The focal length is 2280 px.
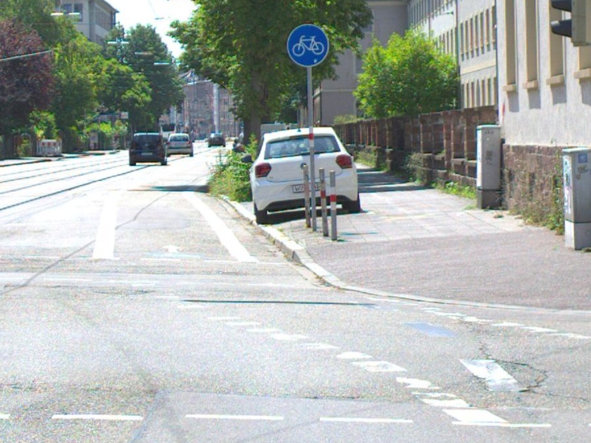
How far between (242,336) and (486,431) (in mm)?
5120

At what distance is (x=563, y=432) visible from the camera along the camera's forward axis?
1193cm

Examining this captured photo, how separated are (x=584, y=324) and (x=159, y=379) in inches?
228

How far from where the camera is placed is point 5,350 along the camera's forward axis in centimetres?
1556

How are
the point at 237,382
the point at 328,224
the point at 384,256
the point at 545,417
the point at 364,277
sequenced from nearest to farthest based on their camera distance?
the point at 545,417 < the point at 237,382 < the point at 364,277 < the point at 384,256 < the point at 328,224

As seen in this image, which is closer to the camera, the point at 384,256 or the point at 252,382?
the point at 252,382

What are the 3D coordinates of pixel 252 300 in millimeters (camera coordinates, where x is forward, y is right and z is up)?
(20866, -389, -717)

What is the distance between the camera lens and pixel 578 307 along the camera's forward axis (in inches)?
797

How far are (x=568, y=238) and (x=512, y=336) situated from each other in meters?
10.5

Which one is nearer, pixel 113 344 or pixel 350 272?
pixel 113 344

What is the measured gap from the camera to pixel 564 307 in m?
20.3

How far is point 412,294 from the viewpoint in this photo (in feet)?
72.6

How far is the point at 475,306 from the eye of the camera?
20.7m

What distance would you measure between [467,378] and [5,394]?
3018 millimetres

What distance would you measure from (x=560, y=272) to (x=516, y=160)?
1262 cm

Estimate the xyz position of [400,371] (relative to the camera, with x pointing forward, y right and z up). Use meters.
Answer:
(14.32, 0.66, -0.93)

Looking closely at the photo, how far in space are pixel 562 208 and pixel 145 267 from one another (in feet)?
22.9

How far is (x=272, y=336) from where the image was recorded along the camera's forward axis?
55.1ft

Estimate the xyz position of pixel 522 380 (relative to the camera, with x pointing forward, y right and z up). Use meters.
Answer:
(14.15, 1.40, -0.97)

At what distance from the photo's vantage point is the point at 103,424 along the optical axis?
38.9 feet

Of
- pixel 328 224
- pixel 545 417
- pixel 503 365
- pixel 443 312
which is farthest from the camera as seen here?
pixel 328 224

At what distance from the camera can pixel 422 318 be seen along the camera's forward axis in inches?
729

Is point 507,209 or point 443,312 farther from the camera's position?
point 507,209
